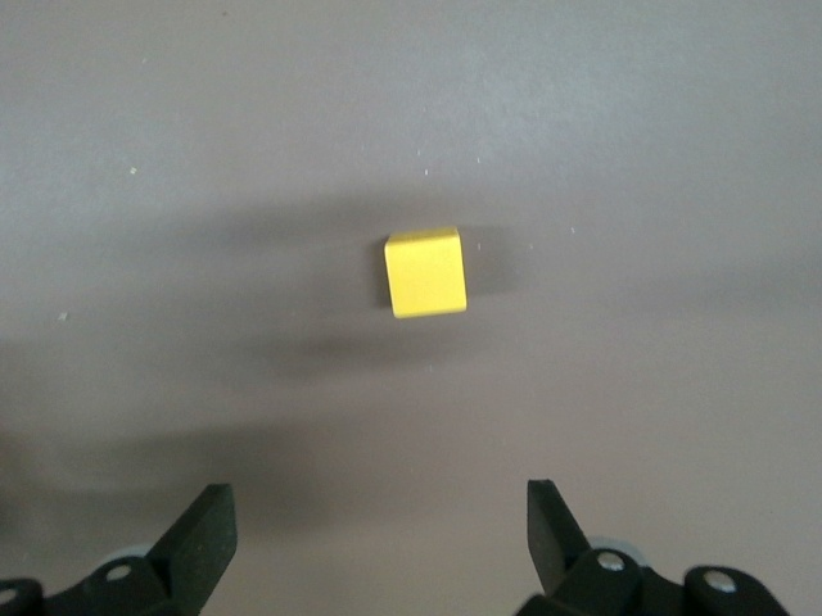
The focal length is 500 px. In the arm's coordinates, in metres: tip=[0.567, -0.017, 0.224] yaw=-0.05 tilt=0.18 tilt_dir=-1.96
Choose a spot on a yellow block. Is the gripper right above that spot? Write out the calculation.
Yellow block: pixel (424, 259)
Where the gripper would land: (414, 304)
Gap right in the image ≈ 0.008 m
Gap up in the image ≈ 0.042 m
Image right, in the arm's axes = (cos(yaw), sin(yaw)) = (cos(-0.05), sin(-0.05)) = (0.999, -0.050)
Image up, in the arm's axes = (-sin(yaw), cos(yaw)) = (0.050, 0.999)
Move = gap right × image right + gap up × image up = 0.008 × (0.999, -0.050) + 0.042 × (0.050, 0.999) = (0.010, 0.042) m
Target = tip + move = (0.567, -0.017) + (0.010, 0.042) = (0.577, 0.025) m
Distance to move = √(0.010² + 0.042²) = 0.043 m
Lined up (within 0.02 m)? 0.043 ≥ 0.02, so no
